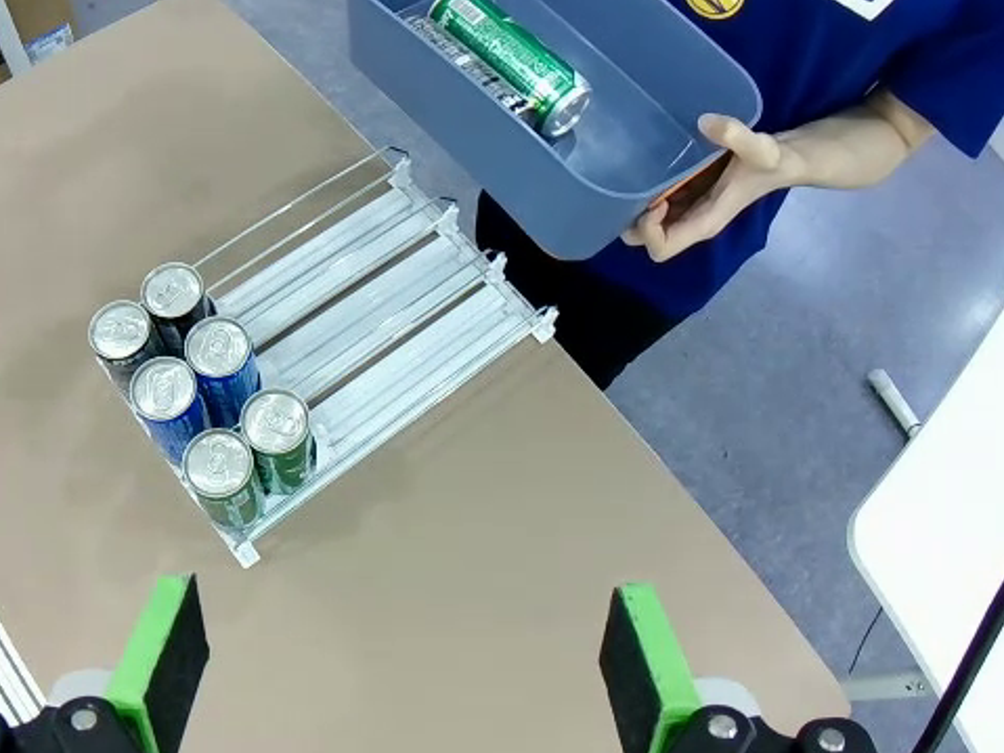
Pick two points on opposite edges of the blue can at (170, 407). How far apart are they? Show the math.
Actual size ≈ 4.8 cm
Edges: (146, 424), (198, 389)
Size in the image = √((198 − 146)² + (424 − 389)²) = 63 px
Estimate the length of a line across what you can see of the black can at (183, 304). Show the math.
Actual size ≈ 4.8 cm
Edges: (153, 321), (205, 293)
Size in the image = √((205 − 153)² + (321 − 293)²) = 59 px
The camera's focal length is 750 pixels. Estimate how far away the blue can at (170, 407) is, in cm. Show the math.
Distance = focal length × actual size / size in the image = 750 × 4.8 / 63 = 57.1 cm
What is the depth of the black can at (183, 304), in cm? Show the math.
Distance = focal length × actual size / size in the image = 750 × 4.8 / 59 = 61.0 cm
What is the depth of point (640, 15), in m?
0.520
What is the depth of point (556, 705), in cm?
61.5
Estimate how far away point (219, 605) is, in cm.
62.8
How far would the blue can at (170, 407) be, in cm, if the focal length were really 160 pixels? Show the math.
Distance = focal length × actual size / size in the image = 160 × 4.8 / 63 = 12.2 cm
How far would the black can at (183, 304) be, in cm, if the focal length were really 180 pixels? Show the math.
Distance = focal length × actual size / size in the image = 180 × 4.8 / 59 = 14.6 cm
